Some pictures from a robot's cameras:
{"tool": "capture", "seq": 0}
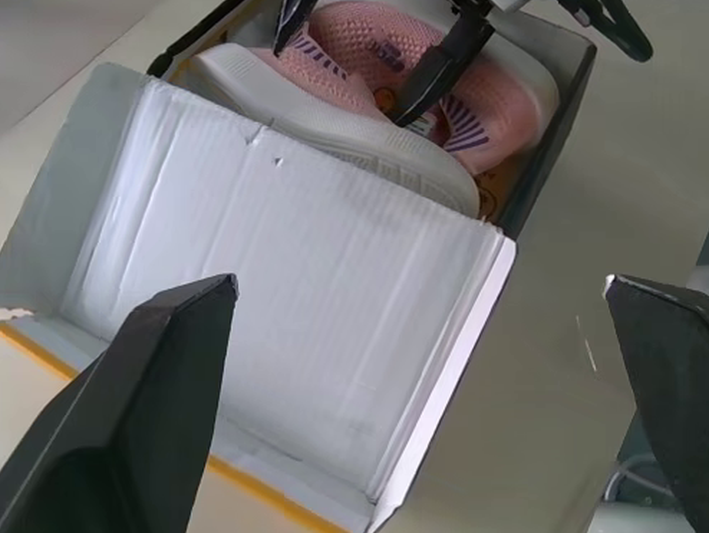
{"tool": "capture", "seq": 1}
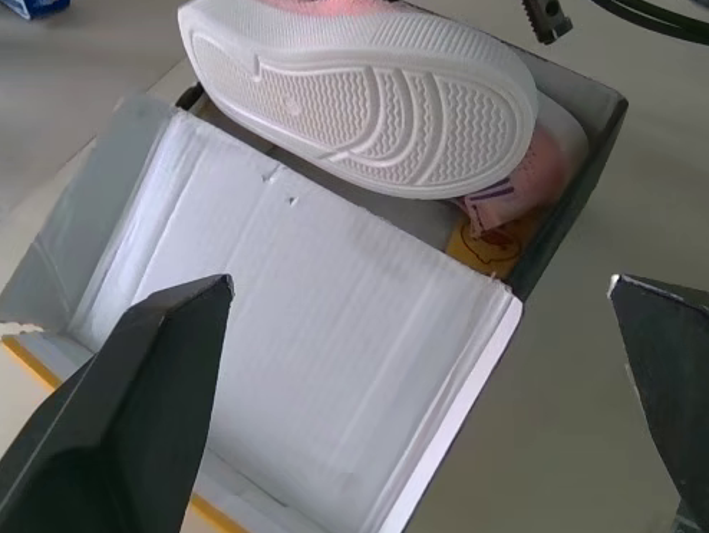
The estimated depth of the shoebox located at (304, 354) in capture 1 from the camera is 22.2 cm.
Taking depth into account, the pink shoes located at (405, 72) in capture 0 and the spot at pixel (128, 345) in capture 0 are 25.2 cm apart.
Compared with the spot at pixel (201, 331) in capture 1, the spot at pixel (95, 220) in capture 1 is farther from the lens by 16.9 cm.
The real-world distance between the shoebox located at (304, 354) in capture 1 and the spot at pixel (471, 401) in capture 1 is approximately 6.6 cm.
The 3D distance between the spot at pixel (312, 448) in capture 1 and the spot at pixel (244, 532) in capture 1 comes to 3.9 cm.
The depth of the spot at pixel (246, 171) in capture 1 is 23.6 cm.
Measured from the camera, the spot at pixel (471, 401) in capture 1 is 20.2 cm away.
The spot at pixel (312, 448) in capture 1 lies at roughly 22.0 cm from the camera.
